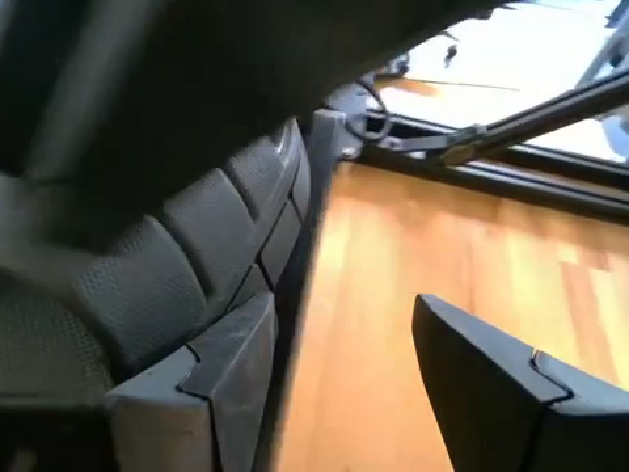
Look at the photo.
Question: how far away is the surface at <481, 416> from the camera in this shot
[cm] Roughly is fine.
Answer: 6 cm

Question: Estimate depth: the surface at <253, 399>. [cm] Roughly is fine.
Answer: 8 cm

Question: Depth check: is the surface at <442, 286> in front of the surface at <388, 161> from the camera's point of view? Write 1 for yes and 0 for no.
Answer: 1

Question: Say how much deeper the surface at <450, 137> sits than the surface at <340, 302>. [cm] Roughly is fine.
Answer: 7 cm

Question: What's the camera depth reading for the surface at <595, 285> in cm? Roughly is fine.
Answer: 37 cm

